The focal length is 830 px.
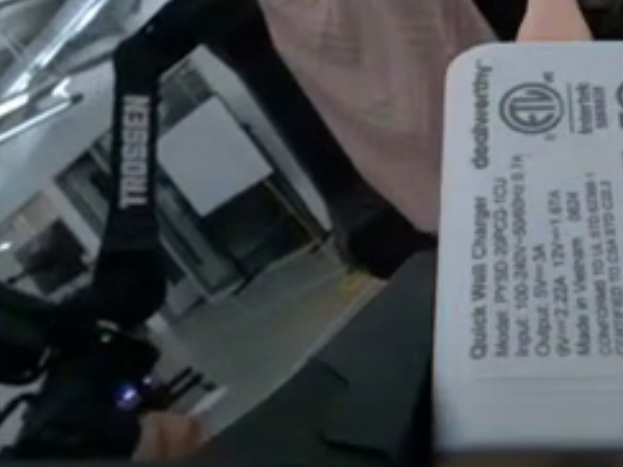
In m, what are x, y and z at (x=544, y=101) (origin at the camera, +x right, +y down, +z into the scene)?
(0.024, -0.013, 0.082)

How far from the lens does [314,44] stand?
2659 millimetres

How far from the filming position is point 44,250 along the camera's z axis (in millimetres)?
5422

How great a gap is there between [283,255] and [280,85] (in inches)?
205.71

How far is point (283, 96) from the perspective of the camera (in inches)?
26.79

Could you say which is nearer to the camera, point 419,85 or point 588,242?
point 588,242

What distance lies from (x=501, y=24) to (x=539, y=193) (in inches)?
19.86

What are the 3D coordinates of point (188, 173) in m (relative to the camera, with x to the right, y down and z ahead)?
(-0.790, -0.413, 5.804)

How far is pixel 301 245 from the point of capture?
581.6 cm

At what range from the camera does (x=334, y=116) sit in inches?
106.82

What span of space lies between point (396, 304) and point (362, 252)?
64.5 cm

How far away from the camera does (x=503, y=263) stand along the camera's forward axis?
7.5 centimetres

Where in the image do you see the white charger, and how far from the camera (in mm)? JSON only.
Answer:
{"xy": [578, 263], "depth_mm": 74}

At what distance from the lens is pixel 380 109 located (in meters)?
2.58

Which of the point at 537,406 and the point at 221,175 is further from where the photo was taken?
the point at 221,175

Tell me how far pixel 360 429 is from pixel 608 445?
21 millimetres

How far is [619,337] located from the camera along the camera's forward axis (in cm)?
7.0

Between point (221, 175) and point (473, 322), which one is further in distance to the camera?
point (221, 175)
